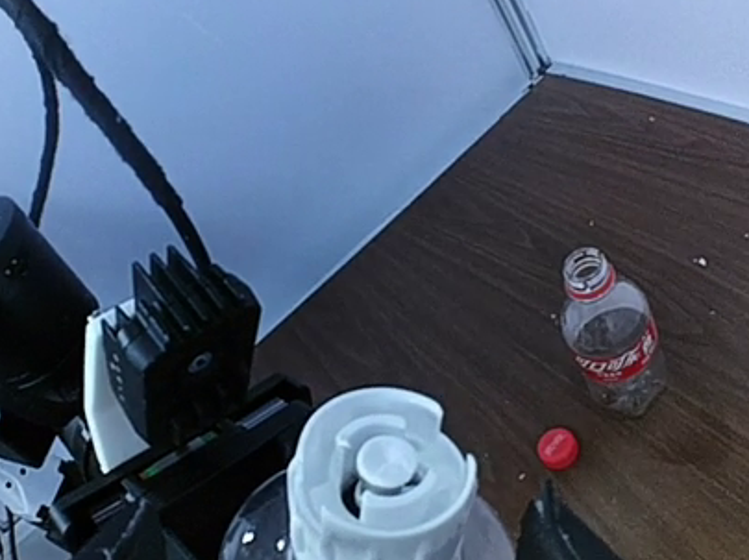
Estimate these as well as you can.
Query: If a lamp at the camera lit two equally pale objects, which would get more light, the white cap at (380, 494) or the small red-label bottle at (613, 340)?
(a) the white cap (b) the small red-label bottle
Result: a
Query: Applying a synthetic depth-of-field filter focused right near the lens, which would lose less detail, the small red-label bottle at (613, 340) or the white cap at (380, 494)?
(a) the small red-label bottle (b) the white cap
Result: b
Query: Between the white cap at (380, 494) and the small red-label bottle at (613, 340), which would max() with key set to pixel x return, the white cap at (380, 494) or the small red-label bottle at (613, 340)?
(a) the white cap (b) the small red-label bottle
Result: b
